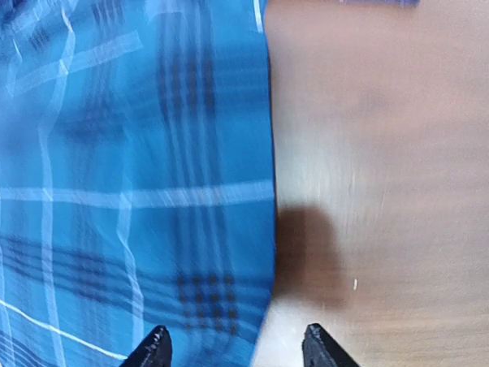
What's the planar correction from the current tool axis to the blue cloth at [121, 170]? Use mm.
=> 79 left, 30 up
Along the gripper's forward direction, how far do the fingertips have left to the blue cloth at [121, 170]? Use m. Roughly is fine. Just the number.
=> 0.11
